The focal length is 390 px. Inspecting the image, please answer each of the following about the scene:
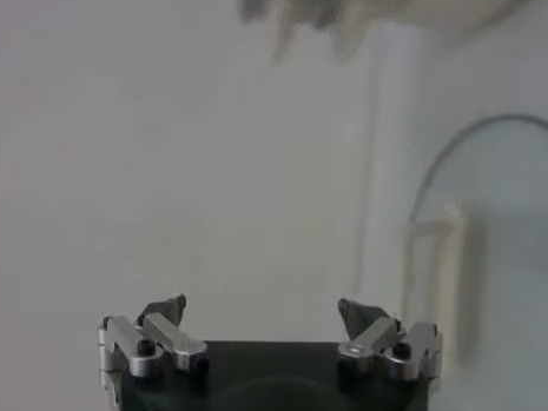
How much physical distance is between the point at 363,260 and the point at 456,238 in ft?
0.929

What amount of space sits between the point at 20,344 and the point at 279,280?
1.582 feet

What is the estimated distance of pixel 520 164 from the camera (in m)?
0.281

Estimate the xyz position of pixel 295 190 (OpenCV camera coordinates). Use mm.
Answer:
(35, -26, 672)

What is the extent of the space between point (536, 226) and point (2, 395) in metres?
0.843

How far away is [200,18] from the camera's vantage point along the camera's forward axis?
66.6 centimetres

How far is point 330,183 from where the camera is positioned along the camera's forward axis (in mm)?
674

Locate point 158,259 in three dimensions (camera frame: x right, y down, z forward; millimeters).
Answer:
(-203, 95, 666)

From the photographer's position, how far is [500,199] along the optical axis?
11.86 inches

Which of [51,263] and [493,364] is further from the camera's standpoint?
[51,263]

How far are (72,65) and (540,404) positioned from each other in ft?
2.498

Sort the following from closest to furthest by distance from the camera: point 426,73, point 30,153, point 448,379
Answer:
1. point 448,379
2. point 426,73
3. point 30,153

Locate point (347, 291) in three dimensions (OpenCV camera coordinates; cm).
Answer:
(12.5, 14.8, 67.6)

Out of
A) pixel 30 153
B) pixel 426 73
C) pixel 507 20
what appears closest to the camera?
pixel 507 20

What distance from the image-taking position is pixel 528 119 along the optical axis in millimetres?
275

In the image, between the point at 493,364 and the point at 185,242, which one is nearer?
the point at 493,364

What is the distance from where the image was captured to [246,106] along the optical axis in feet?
2.195

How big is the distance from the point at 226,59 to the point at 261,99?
0.091 metres

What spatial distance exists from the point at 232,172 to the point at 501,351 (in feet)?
1.547

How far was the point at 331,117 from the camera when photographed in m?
0.673

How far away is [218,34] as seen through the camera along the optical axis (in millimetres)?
667

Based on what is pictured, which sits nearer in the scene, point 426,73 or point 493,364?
point 493,364

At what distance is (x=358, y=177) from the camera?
651mm
